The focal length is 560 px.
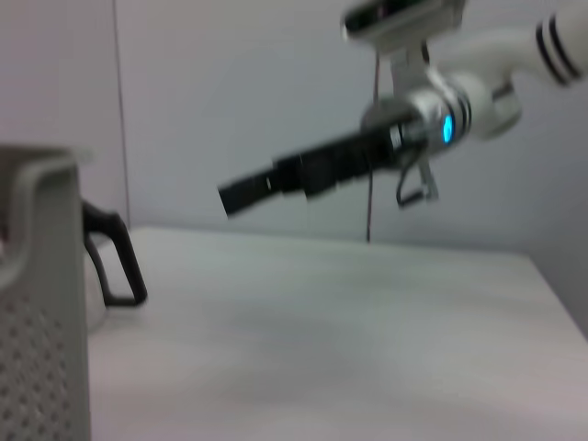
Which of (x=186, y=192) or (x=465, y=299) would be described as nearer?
(x=465, y=299)

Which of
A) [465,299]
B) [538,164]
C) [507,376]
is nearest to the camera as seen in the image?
[507,376]

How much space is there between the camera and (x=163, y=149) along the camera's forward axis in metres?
0.873

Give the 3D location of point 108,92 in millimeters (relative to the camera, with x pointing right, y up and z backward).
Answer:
(-264, 195, -831)

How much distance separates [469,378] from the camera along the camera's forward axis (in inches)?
18.06

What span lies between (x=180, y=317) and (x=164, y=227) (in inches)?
13.83

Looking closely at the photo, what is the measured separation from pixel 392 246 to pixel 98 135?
45.2cm

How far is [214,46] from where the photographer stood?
0.822 metres

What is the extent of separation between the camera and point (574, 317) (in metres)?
0.801

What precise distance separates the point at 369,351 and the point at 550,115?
0.454m

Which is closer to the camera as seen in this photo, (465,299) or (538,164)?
(465,299)

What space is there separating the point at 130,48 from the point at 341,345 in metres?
0.578

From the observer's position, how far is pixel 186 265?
71.6cm

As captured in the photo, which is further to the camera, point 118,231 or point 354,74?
point 354,74

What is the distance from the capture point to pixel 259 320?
0.560 meters

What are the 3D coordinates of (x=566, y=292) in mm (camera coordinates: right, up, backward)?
(392, -97, -796)

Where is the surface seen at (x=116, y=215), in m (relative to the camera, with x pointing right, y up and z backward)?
(-0.155, 0.008, -0.507)

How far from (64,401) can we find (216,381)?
18.8cm

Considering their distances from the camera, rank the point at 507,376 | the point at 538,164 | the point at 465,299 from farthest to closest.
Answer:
the point at 538,164 > the point at 465,299 > the point at 507,376

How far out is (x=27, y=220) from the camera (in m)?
0.222

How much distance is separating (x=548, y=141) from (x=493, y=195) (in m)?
0.099

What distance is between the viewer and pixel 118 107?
0.865 meters

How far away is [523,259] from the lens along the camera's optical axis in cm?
76.0
